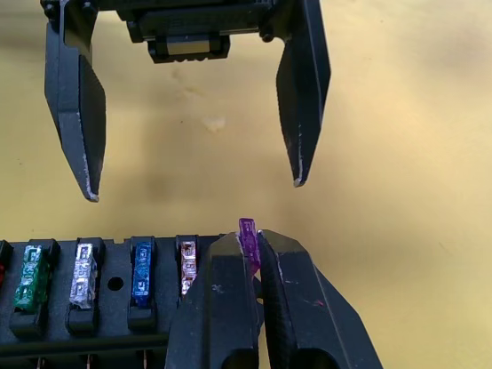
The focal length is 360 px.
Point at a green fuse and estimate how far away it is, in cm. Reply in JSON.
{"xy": [32, 289], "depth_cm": 10.3}
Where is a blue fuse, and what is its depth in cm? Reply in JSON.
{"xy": [142, 267], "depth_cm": 10.7}
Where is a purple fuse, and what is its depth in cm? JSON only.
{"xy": [249, 237], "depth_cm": 10.3}
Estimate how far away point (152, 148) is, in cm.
17.9
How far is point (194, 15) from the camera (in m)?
0.131
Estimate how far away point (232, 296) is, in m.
0.067
